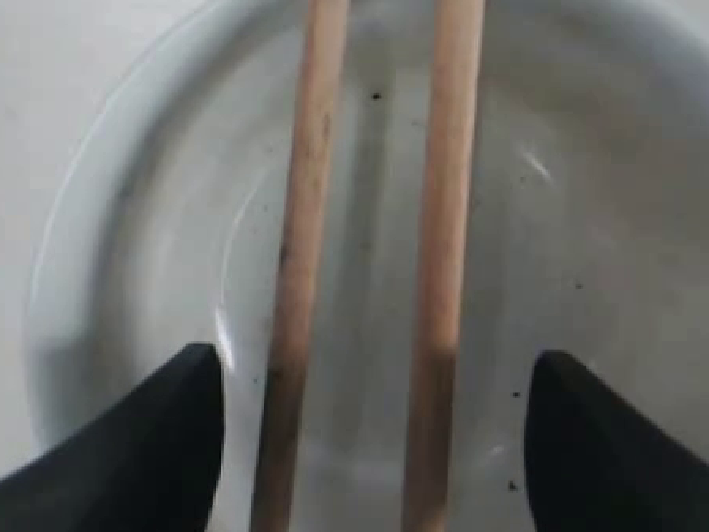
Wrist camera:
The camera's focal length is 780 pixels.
camera range to point [283, 87] - 5.8 inches.
distance camera to point [308, 488] - 6.9 inches.
point [119, 393] depth estimate - 5.4 inches.
camera range to point [570, 138] - 6.4 inches.
line length point [570, 138] to point [283, 87] - 2.4 inches.
point [597, 218] depth (from camera) - 6.6 inches.
measured depth of point [662, 329] - 6.2 inches.
